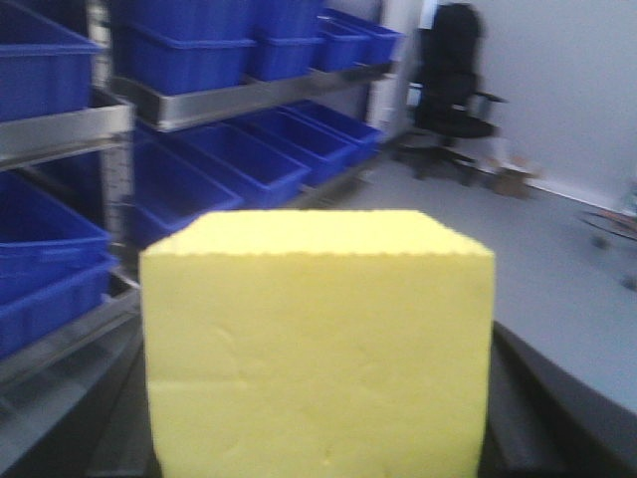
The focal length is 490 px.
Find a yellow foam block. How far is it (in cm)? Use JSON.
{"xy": [318, 344], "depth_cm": 8.0}
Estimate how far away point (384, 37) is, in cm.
237.8
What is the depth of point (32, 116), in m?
1.001
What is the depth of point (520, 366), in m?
0.090
